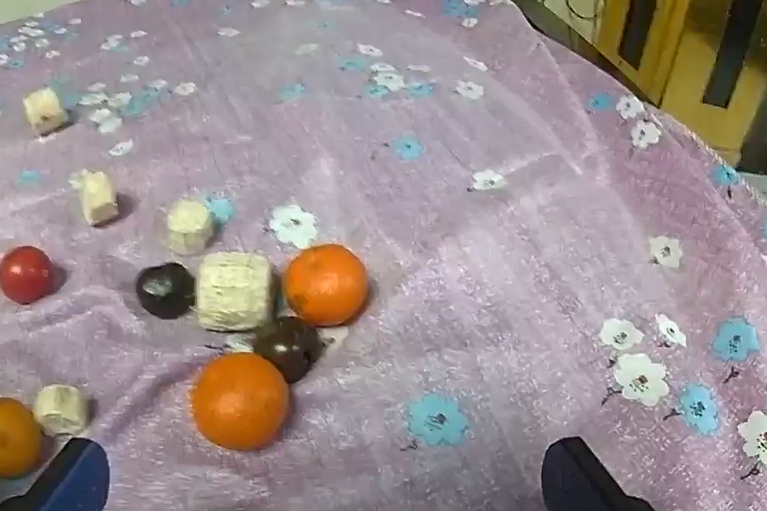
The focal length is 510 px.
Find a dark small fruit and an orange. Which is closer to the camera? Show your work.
Dark small fruit: pixel (164, 288), depth ≈ 21.3 cm
Orange: pixel (238, 397), depth ≈ 16.6 cm
Comparison: 16.6 < 21.3
Answer: orange
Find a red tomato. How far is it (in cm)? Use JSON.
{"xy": [26, 273], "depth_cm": 21.6}
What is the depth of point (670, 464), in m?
0.15
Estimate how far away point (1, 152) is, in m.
0.33
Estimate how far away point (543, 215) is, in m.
0.24
